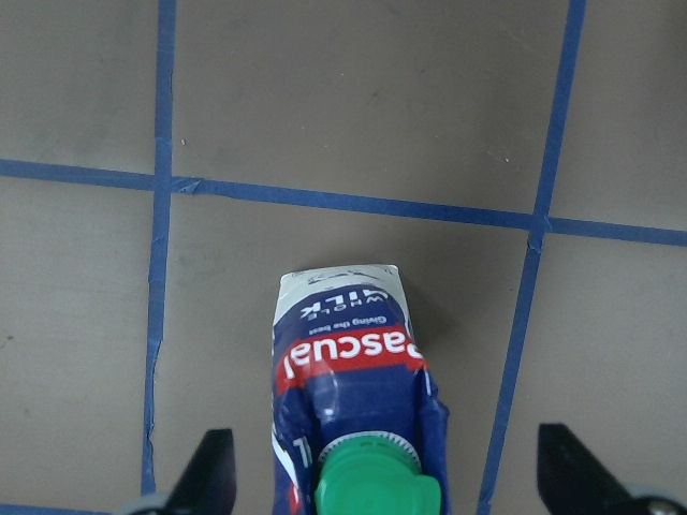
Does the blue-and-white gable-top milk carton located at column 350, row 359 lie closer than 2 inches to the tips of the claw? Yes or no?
Yes
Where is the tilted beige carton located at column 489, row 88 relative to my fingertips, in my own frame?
I can't spot any tilted beige carton.
